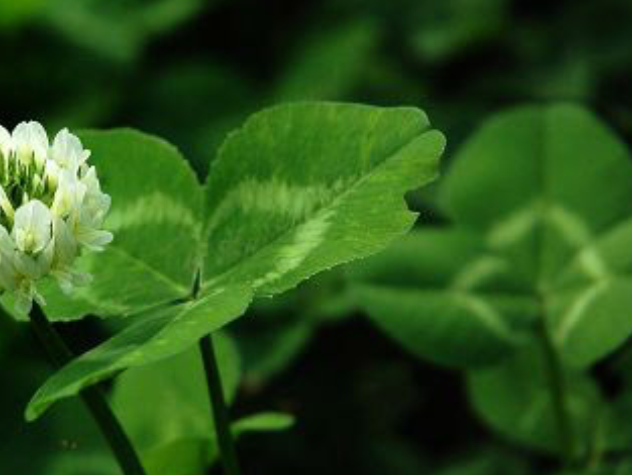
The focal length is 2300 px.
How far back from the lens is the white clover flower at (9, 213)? 232 millimetres
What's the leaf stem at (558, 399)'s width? 2 millimetres
